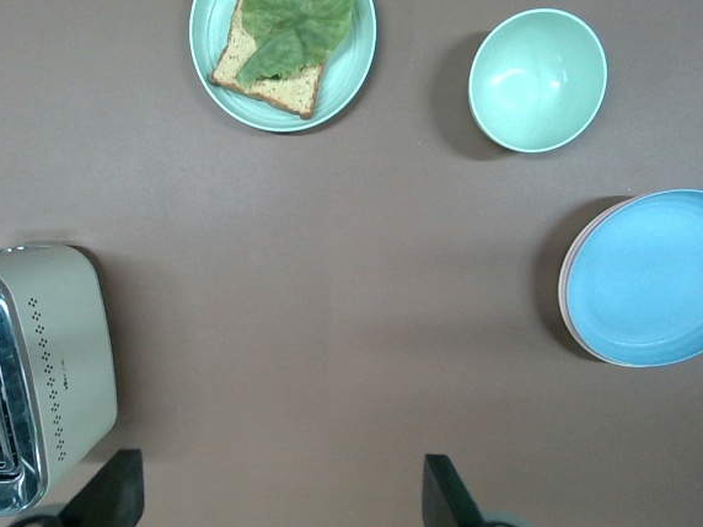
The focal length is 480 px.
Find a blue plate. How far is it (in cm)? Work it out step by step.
Location: (631, 288)
Opposite edges: (631, 199), (631, 365)
Size in pixels = 365 − 199 = 166 px
Physical size ≈ 18.9 cm
Distance from the camera = focal length × physical size ÷ size in pixels = 480 × 18.9 ÷ 166 = 54.7 cm
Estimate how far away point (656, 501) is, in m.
0.603
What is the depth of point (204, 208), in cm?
56.3
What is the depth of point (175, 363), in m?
0.602
